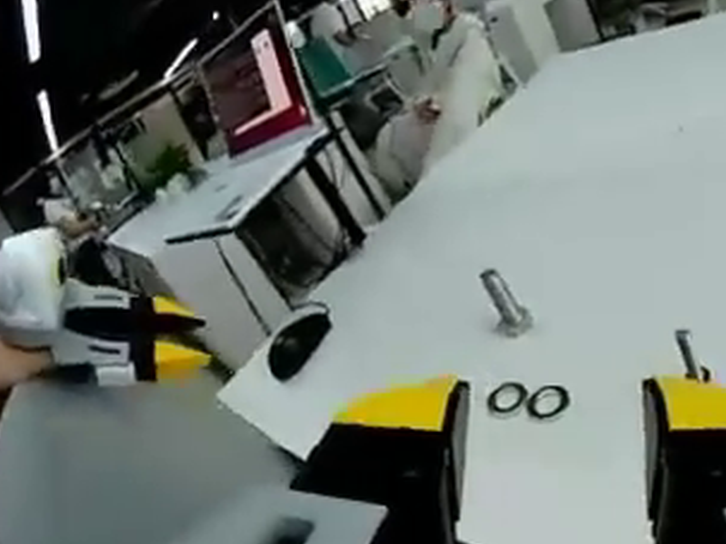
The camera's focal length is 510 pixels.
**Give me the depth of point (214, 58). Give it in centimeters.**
around 101.5 centimeters

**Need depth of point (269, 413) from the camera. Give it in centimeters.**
around 59.9 centimeters

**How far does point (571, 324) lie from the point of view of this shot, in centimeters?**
around 42.7 centimeters

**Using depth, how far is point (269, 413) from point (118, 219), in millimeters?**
around 4028 millimeters

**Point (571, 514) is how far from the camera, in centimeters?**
around 28.9 centimeters

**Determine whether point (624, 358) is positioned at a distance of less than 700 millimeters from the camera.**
yes

